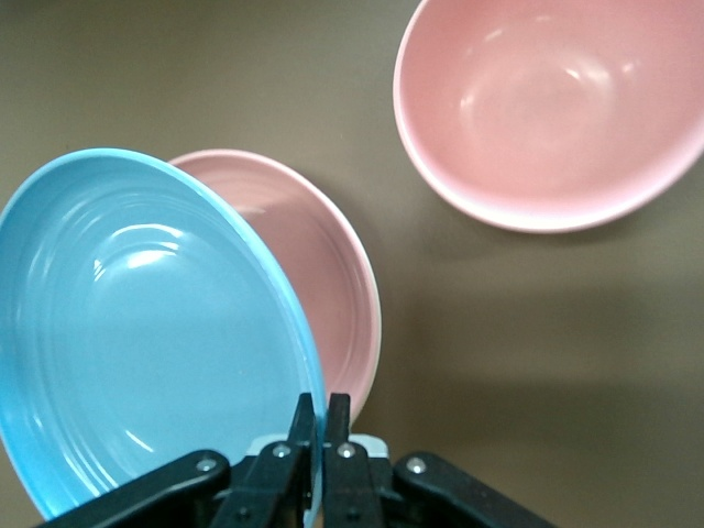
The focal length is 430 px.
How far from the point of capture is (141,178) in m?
0.17

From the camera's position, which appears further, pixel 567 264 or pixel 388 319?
pixel 388 319

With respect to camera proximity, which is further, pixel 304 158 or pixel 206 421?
pixel 304 158

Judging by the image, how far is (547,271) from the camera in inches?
9.30

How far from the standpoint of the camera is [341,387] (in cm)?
25.1

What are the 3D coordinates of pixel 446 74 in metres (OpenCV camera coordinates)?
(0.048, -0.101, 0.224)

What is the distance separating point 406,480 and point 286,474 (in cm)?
3.0

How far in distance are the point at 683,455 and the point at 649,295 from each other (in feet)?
0.28

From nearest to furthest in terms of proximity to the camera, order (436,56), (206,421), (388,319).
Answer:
(206,421), (436,56), (388,319)

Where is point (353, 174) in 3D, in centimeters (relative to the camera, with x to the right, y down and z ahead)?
(-0.1, -5.7, 26.4)

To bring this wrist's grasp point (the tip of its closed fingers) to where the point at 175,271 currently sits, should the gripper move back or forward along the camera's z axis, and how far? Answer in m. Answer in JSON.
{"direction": "forward", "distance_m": 0.021}

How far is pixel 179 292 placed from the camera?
7.31 inches

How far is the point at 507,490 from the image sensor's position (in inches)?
9.59

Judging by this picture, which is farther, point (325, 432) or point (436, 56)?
point (436, 56)

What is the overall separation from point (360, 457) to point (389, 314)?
5.87 inches

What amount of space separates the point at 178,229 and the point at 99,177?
0.04 m

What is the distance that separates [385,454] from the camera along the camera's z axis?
128 millimetres

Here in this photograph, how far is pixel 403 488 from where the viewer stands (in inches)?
4.16

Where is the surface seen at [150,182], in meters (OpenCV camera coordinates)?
(-0.082, -0.034, 0.169)

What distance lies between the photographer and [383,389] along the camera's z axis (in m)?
0.26

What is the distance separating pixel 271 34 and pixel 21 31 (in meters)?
0.23

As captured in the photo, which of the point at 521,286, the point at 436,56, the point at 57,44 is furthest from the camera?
the point at 57,44

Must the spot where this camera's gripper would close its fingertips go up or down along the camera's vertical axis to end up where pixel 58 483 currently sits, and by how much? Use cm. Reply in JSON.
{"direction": "down", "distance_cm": 4.7}

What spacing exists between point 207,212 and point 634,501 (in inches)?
10.26

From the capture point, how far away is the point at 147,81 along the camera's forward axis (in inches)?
12.29

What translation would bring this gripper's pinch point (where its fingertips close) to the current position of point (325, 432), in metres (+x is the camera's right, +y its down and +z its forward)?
(0.002, -0.008, -0.032)

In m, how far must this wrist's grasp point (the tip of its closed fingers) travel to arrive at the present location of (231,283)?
0.07
